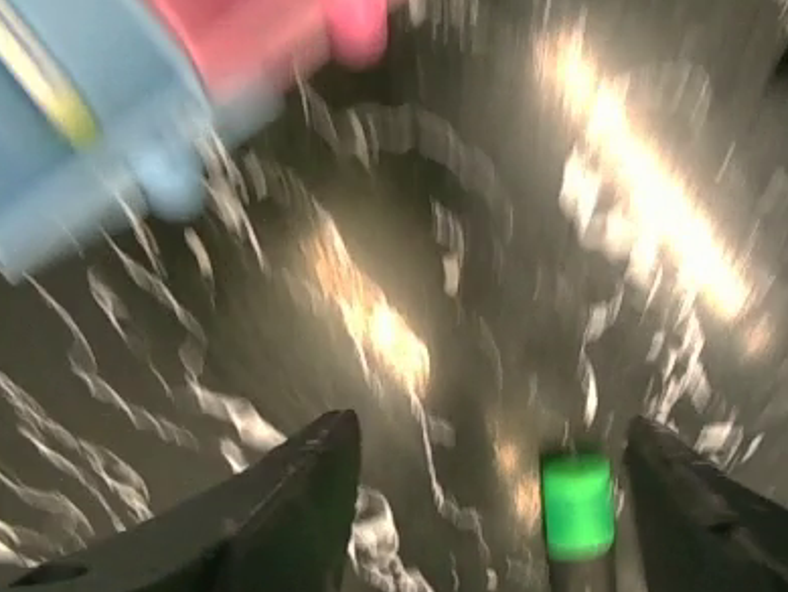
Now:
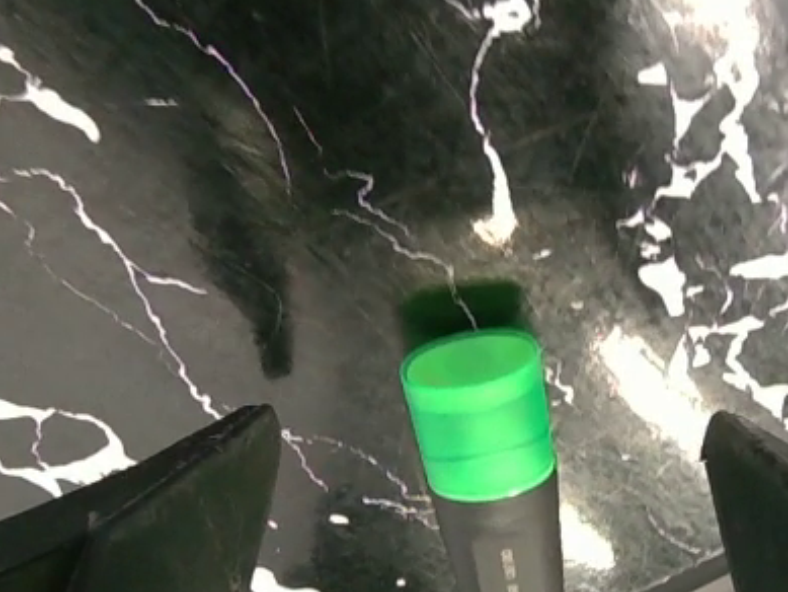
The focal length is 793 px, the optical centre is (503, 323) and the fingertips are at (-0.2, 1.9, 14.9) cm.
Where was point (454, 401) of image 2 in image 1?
[568, 490]
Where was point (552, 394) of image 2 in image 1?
[611, 504]
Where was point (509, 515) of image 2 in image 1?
[590, 569]
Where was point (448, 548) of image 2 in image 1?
out of view
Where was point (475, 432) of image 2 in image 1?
[574, 514]
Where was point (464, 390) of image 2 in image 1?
[573, 484]
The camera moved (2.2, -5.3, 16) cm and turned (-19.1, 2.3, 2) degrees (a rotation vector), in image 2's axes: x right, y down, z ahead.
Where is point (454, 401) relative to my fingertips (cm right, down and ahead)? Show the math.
In image 1: (568, 490)
Lens distortion: small
Without the rotation = (568, 490) rotated by (19.1, -2.3, -2) degrees = (536, 221)
Disparity in y = 221 - 401 = -180 px
Pixels from centre = 221 - 323 = -102 px
Depth = (focal length × move down - pixels from centre × move ahead) / disparity = (793 × (-5.3) - (-102) × 16) / (-180) = (-4202.9 - (-1632)) / (-180) = -2570.9 / (-180) = 14.3 cm
Right of the camera = (x - centre x) × depth / focal length = (454 - 503) × 14.3 / 793 = -0.9 cm
Down from the camera = (y - centre y) × depth / focal length = (401 - 323) × 14.3 / 793 = 1.4 cm
Offset = (right, down, depth) - fingertips = (-0.9, 1.4, 14.3) - (-0.2, 1.9, 14.9) = (-0.7, -0.5, -0.6) cm
If I closed now, would that point be between the fingertips? yes
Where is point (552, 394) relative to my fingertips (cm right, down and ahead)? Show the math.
In image 1: (611, 504)
Lens distortion: small
Without the rotation = (611, 504) rotated by (19.1, -2.3, -2) degrees = (578, 233)
Disparity in y = 233 - 394 = -161 px
Pixels from centre = 233 - 323 = -90 px
Depth = (focal length × move down - pixels from centre × move ahead) / disparity = (793 × (-5.3) - (-90) × 16) / (-161) = (-4202.9 - (-1440)) / (-161) = -2762.9 / (-161) = 17.2 cm
Right of the camera = (x - centre x) × depth / focal length = (552 - 503) × 17.2 / 793 = 1.1 cm
Down from the camera = (y - centre y) × depth / focal length = (394 - 323) × 17.2 / 793 = 1.5 cm
Offset = (right, down, depth) - fingertips = (1.1, 1.5, 17.2) - (-0.2, 1.9, 14.9) = (1.3, -0.4, 2.3) cm
If I closed now, would that point be between the fingertips? no
